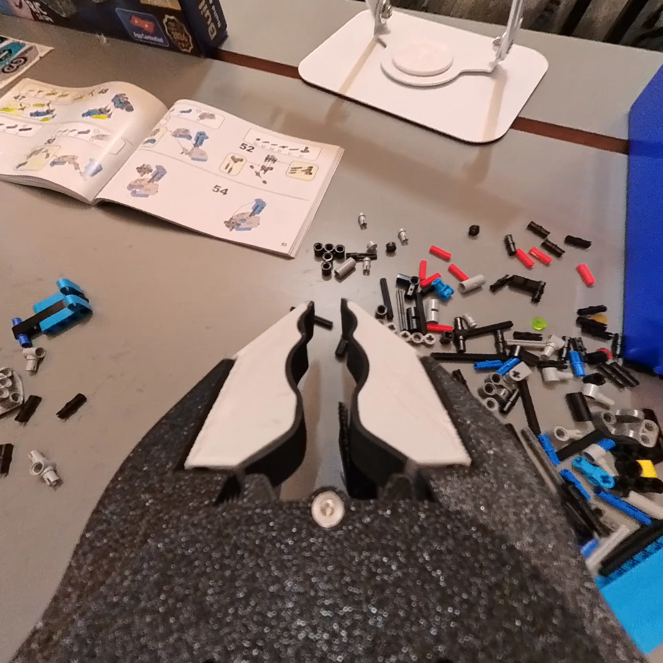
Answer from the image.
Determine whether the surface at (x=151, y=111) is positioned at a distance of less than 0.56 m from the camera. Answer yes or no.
yes
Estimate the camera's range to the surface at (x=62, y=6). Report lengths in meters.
0.322 m
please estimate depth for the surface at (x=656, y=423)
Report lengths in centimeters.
15.7 cm
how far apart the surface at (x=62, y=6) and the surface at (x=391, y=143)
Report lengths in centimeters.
42.4 cm
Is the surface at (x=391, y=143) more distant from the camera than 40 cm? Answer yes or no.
no
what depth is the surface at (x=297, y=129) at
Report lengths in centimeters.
26.7 cm
